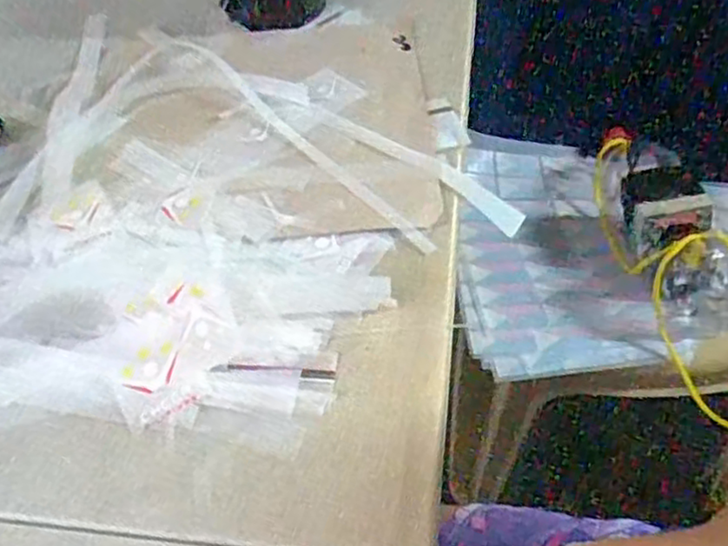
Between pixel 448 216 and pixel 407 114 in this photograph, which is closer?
pixel 448 216

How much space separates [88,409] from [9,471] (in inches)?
1.66

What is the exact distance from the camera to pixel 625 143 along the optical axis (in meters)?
0.836

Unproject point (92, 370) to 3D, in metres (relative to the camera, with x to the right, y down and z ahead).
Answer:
(-0.134, 0.048, 0.342)

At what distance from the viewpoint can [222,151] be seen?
0.436 metres

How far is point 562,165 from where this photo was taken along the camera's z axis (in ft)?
2.908

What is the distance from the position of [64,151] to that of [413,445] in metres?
0.302

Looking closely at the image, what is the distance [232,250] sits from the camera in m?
0.382

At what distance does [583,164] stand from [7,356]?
0.737 meters

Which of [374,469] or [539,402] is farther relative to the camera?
[539,402]

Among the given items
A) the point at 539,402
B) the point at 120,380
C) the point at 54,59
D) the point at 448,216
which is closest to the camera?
the point at 120,380

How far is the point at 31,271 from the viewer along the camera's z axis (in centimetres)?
38.1

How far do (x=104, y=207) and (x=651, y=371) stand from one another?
54.0cm

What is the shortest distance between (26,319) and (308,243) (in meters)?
0.154

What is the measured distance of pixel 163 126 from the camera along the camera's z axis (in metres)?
0.458

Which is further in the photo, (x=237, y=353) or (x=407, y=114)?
(x=407, y=114)

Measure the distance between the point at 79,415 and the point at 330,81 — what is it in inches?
10.67

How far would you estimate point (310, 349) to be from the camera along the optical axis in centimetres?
34.1

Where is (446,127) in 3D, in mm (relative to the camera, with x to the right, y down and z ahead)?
(55, -96, 446)

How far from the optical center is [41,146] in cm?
45.0

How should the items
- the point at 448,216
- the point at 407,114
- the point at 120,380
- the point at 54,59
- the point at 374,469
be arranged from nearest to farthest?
the point at 374,469 < the point at 120,380 < the point at 448,216 < the point at 407,114 < the point at 54,59

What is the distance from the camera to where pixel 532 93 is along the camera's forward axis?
85.2 centimetres

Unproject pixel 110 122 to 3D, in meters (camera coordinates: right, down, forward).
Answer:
(-0.173, -0.103, 0.468)
